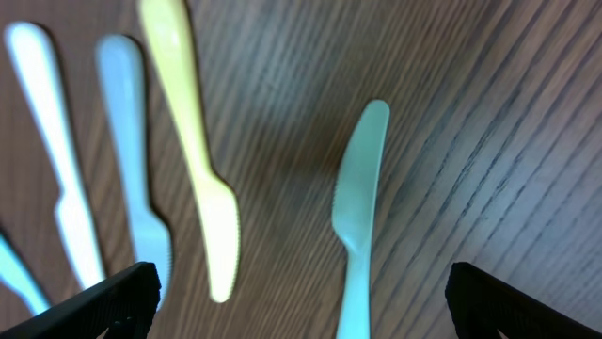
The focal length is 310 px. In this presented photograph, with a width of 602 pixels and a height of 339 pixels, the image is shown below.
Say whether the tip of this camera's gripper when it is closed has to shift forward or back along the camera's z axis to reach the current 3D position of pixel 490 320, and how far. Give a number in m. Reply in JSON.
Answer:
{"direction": "back", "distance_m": 0.020}

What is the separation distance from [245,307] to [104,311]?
0.139 meters

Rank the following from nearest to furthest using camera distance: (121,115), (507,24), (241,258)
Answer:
(507,24) < (121,115) < (241,258)

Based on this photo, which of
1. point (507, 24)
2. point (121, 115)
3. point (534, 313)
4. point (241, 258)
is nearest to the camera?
point (534, 313)

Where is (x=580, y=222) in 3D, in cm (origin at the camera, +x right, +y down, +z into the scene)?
(14.3, 2.8, 15.3)

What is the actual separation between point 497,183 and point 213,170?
15.0cm

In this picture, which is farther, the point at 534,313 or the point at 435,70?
the point at 435,70

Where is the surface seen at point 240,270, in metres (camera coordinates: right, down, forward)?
(-0.036, 0.063, 0.189)

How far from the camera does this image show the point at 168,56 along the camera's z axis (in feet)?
0.504

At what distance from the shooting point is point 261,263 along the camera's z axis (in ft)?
0.608

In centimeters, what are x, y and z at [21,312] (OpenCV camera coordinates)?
(-20.7, 10.7, 22.6)

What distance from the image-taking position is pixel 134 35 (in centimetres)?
15.6

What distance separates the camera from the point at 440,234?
0.541ft

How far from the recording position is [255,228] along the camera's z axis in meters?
0.179

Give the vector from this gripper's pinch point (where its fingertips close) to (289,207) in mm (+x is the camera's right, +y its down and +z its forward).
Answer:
(-5, -13, 77)

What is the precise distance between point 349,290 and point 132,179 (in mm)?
141

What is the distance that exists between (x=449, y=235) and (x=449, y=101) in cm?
7.2

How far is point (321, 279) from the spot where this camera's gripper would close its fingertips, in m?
0.095

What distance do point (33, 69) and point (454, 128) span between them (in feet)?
0.733

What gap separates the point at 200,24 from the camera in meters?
0.149

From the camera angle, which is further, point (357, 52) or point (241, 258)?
point (241, 258)

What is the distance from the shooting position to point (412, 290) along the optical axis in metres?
0.177

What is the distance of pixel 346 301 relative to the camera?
180mm

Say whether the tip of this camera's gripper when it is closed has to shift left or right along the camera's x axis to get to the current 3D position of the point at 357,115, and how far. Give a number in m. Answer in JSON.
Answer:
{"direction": "right", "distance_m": 0.030}

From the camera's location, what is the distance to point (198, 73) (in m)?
0.157

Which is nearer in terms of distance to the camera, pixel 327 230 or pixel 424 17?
pixel 424 17

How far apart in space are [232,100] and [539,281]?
0.192m
